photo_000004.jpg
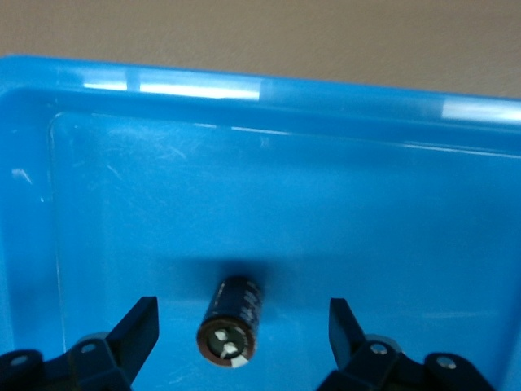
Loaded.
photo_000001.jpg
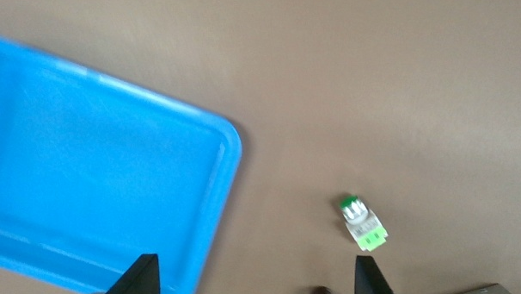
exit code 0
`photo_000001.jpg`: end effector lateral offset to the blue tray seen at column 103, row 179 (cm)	20.7 to the left
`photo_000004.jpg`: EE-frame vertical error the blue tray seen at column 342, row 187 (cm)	6.7 up
